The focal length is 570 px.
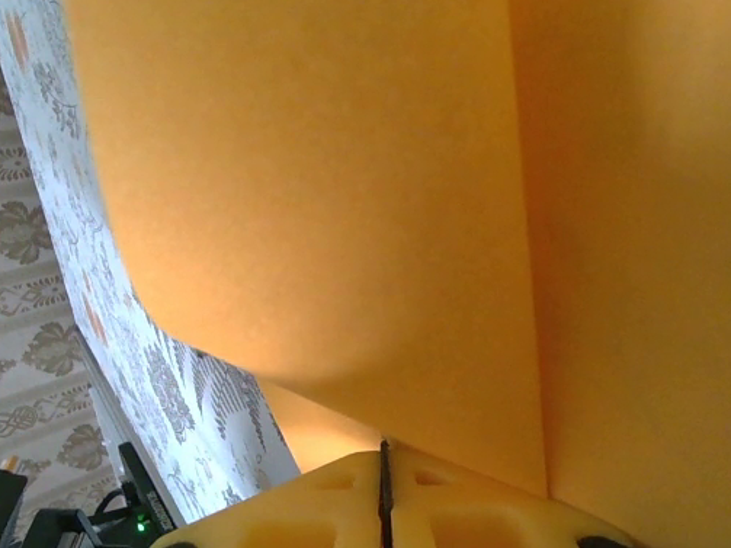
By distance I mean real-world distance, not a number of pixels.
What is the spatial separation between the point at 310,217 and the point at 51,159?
361 millimetres

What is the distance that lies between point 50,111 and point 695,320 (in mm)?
360

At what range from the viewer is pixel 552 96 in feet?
0.178

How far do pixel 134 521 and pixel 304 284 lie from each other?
40.2cm

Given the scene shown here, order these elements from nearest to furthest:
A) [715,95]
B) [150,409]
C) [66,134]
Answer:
[715,95]
[66,134]
[150,409]

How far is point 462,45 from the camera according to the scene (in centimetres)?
6.0

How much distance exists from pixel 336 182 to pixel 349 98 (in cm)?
1.2

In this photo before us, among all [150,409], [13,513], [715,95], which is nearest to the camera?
[715,95]

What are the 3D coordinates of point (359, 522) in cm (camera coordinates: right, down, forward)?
(-0.1, 2.9, 6.7)

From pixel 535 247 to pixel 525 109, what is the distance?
15 millimetres

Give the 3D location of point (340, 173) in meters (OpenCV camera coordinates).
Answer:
(-0.003, -0.014, 0.080)

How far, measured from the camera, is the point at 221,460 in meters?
0.220

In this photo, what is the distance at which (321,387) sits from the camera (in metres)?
0.098

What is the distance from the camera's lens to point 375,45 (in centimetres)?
6.9

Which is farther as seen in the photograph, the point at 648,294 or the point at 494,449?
the point at 494,449

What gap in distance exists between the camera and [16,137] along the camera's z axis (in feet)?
1.851

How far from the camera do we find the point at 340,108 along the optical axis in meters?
0.076

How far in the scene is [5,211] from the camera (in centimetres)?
58.0

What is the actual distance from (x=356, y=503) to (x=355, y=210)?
0.127 feet

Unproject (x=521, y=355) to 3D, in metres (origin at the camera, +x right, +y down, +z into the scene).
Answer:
(0.019, 0.010, 0.068)

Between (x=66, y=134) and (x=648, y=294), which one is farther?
(x=66, y=134)

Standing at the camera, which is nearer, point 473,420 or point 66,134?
point 473,420

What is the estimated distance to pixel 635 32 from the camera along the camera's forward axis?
0.046 meters
